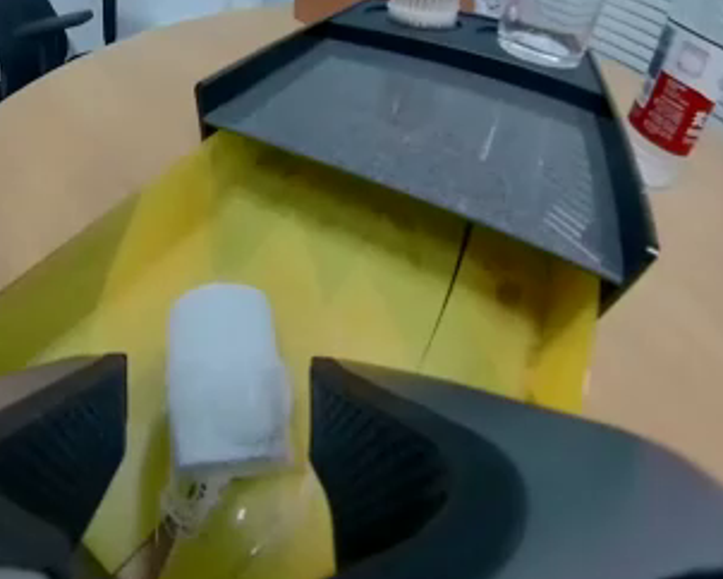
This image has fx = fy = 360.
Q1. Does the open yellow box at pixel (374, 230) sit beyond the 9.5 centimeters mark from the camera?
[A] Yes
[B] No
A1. A

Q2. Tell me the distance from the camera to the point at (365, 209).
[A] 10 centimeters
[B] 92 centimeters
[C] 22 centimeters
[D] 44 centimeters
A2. C

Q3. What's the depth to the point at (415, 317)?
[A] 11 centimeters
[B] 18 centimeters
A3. B

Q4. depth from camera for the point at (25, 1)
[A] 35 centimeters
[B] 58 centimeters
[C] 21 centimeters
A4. B

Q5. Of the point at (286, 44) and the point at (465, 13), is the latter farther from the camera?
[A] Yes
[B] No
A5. A

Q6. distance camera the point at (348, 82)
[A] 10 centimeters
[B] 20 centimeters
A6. B

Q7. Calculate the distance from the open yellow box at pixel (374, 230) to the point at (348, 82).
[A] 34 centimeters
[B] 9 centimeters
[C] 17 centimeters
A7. B

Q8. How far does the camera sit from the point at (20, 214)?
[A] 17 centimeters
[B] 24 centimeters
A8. A

